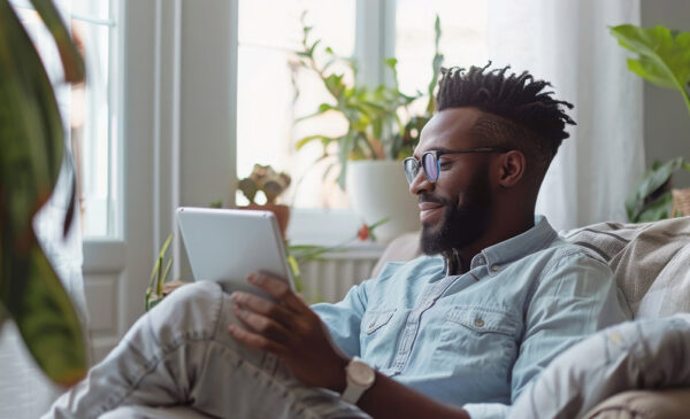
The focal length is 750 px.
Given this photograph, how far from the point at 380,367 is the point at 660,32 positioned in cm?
160

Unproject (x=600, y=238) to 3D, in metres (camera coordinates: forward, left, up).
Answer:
(1.50, -0.51, -0.06)

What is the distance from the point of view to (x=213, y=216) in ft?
3.59

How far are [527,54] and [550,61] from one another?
0.27 ft

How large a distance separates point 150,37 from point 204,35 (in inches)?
6.4

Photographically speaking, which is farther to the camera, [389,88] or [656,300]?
[389,88]

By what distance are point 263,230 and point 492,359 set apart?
45cm

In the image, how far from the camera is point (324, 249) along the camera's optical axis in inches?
96.0

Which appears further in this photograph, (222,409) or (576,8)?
(576,8)

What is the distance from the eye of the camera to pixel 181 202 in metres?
2.29

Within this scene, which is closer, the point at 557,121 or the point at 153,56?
the point at 557,121

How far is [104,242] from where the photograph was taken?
2209mm

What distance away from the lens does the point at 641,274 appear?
4.39 ft

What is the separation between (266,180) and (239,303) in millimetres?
1245

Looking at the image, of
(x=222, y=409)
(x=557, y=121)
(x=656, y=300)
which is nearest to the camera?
(x=222, y=409)

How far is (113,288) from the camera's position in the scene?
2229 mm

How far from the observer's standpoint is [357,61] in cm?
301

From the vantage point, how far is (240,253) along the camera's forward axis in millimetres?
1064

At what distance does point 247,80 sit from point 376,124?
49 centimetres

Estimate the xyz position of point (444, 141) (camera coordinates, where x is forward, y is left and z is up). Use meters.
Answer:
(1.48, -0.19, 0.13)

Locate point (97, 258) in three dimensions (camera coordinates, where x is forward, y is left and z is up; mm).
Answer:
(2201, 723, -144)

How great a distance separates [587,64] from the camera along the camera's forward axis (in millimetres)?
2672

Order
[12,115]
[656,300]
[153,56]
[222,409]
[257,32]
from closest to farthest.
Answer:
[12,115] < [222,409] < [656,300] < [153,56] < [257,32]
